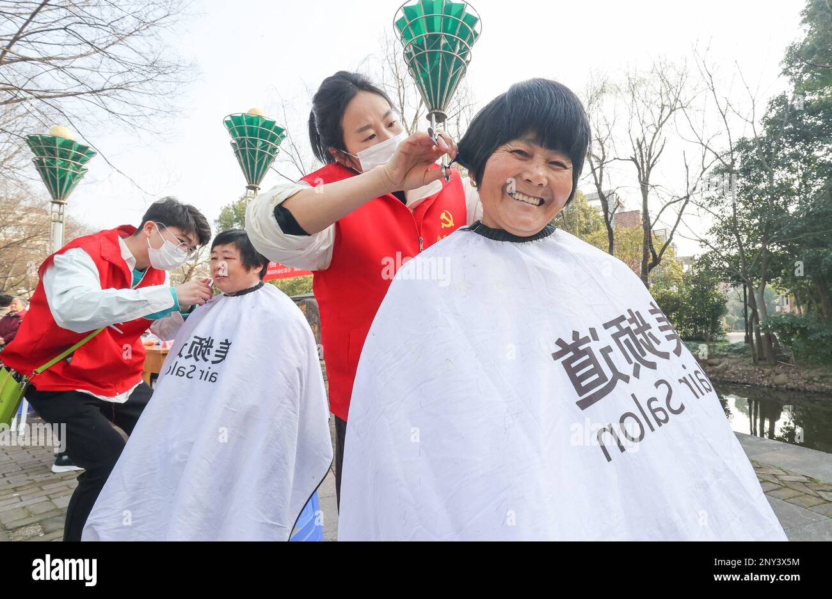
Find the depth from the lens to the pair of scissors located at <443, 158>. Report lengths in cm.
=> From the viewpoint of this photo, the pair of scissors located at <443, 158> is 114.3 centimetres away.
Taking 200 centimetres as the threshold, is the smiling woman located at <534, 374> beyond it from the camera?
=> no
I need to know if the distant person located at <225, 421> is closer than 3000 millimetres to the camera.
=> yes
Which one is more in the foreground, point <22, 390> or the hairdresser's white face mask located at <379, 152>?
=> Of point <22, 390> and the hairdresser's white face mask located at <379, 152>, nearest the camera position is the hairdresser's white face mask located at <379, 152>.
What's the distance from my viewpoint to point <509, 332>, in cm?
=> The distance between the lens and point <509, 332> is 100.1 centimetres.
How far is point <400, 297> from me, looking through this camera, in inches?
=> The camera sees point <400, 297> at a depth of 40.1 inches.
